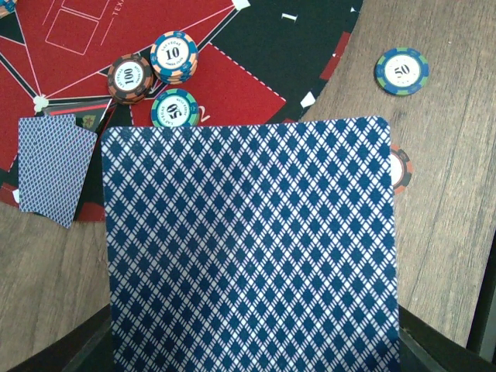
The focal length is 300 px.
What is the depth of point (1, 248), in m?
0.27
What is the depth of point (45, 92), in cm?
28.2
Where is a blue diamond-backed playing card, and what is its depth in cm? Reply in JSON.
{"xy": [252, 251], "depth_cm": 6.3}
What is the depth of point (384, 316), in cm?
6.1
